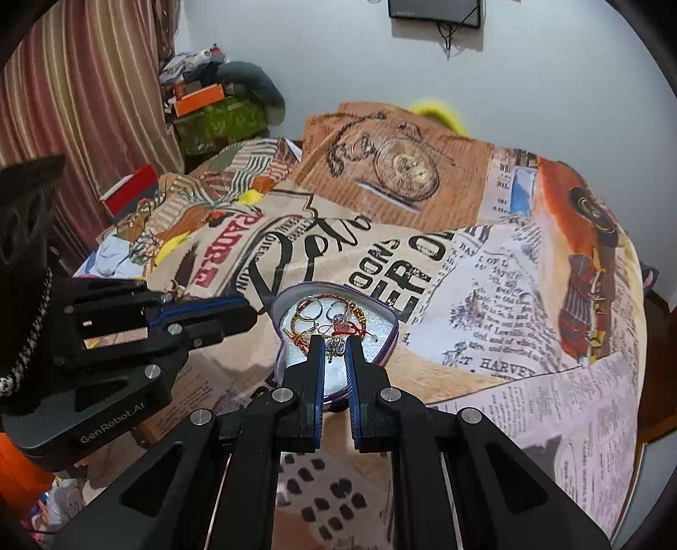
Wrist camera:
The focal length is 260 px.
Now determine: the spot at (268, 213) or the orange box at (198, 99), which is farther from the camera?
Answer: The orange box at (198, 99)
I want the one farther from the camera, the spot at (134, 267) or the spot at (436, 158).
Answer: The spot at (134, 267)
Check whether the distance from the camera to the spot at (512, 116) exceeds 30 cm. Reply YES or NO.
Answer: YES
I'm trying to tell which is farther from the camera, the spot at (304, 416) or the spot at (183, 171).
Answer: The spot at (183, 171)
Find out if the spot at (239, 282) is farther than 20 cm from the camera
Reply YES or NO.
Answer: YES
